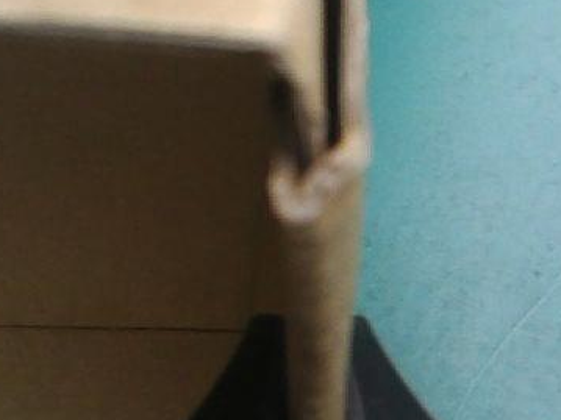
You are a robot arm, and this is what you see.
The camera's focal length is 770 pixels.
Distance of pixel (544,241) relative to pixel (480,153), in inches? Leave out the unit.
1.4
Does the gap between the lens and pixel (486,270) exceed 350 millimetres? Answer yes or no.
no
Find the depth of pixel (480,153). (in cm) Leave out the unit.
25.2
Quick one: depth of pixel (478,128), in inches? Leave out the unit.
10.1
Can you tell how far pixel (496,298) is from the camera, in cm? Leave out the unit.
23.2
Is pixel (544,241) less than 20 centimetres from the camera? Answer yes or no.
no
